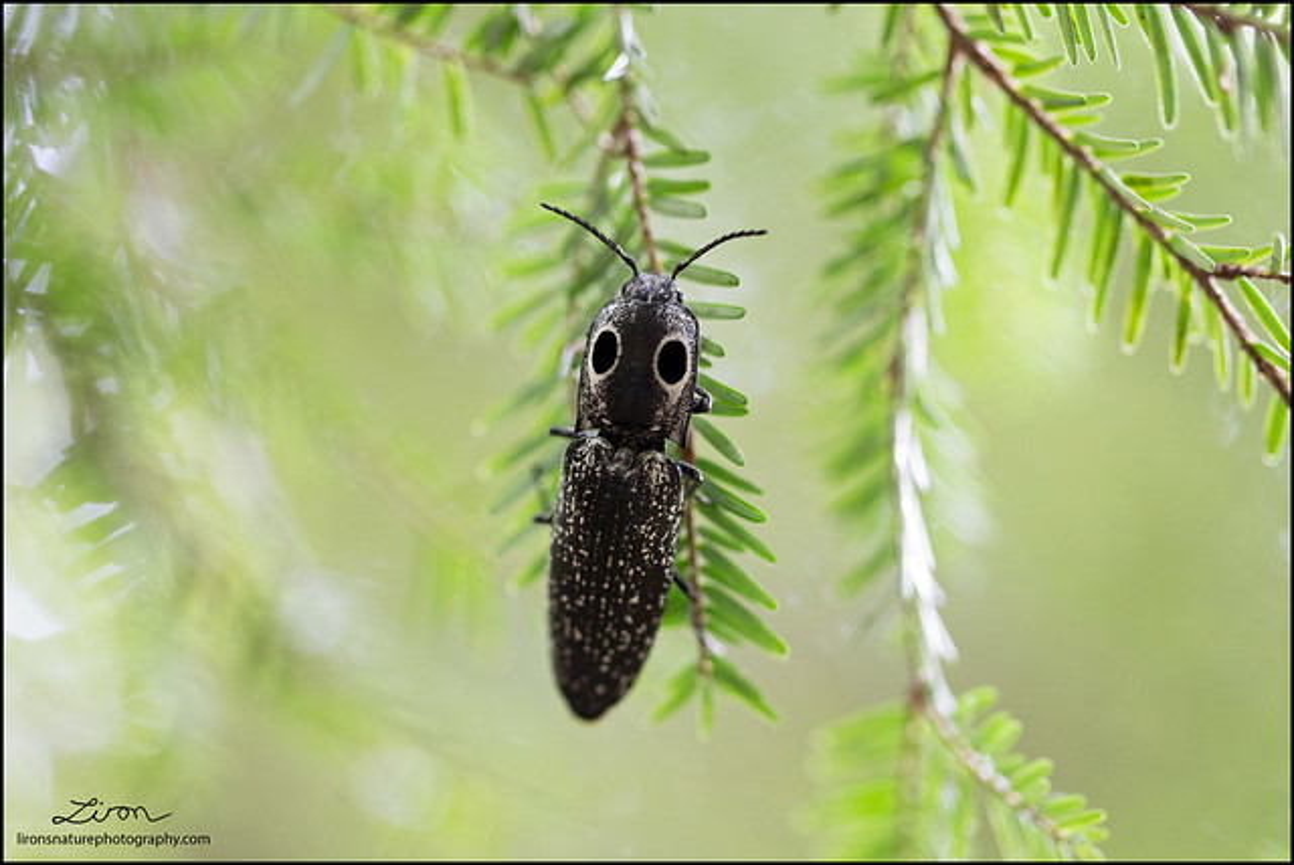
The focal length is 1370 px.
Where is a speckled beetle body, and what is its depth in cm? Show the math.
Pixel: (621, 484)
Edges: (589, 718), (654, 273)
Size in pixels = √((654 − 589)² + (718 − 273)²) = 450 px
Actual size ≈ 3.6 cm
Depth = focal length × actual size ÷ size in pixels = 1370 × 3.6 ÷ 450 = 11.0 cm
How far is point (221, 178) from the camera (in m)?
0.16
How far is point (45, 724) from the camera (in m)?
0.16
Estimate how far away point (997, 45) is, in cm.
11.0
